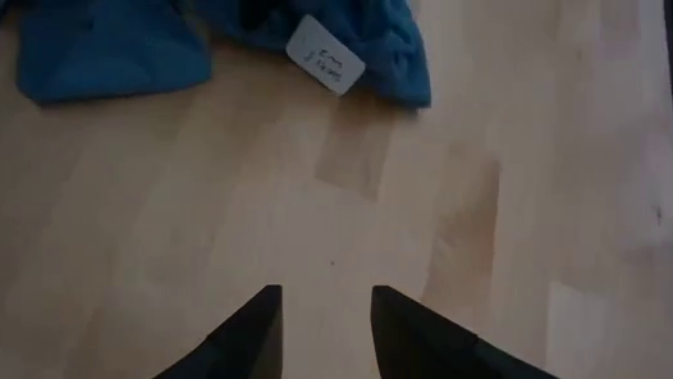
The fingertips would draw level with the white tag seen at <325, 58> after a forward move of 7 in.
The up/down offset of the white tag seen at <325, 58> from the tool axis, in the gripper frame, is 3 in up.
